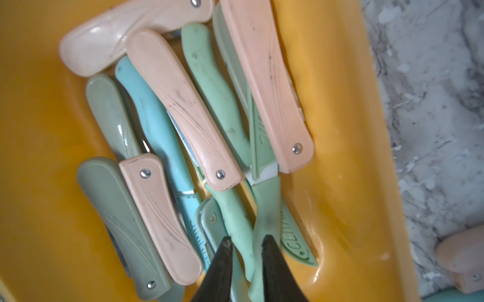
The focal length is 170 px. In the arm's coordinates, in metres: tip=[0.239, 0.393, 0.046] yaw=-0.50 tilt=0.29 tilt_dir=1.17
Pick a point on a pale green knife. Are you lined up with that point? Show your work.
Pale green knife: at (237, 216)
Spot straight below the gripper: (244, 228)
Gap right in the image: about -0.005 m
Gap up in the image: about 0.007 m
Image right, in the arm's axes = (cos(yaw), sin(yaw)) = (cos(-0.50), sin(-0.50)) = (0.878, -0.479)
Image up, in the arm's axes = (-sin(yaw), cos(yaw)) = (0.479, 0.878)
Move = gap right * image right + gap up * image up = -0.005 * (0.878, -0.479) + 0.007 * (0.479, 0.878) = (-0.001, 0.009) m
Goal = tip + move = (0.239, 0.393) + (-0.001, 0.009) = (0.238, 0.402) m
Length of the move = sqrt((-0.001)^2 + 0.009^2) = 0.009 m
Lined up (within 0.02 m)? 0.009 < 0.02, so yes
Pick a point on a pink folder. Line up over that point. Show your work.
Pink folder: at (183, 109)
Spot straight below the gripper: (244, 228)
Gap right in the image: about -0.036 m
Gap up in the image: about 0.070 m
Image right, in the arm's axes = (cos(yaw), sin(yaw)) = (cos(-0.50), sin(-0.50)) = (0.878, -0.479)
Image up, in the arm's axes = (-sin(yaw), cos(yaw)) = (0.479, 0.878)
Move = gap right * image right + gap up * image up = -0.036 * (0.878, -0.479) + 0.070 * (0.479, 0.878) = (0.002, 0.079) m
Goal = tip + move = (0.239, 0.393) + (0.002, 0.079) = (0.241, 0.472) m
Length of the move = sqrt(0.002^2 + 0.079^2) = 0.079 m
Lined up before the move (within 0.02 m)? 0.079 >= 0.02, so no
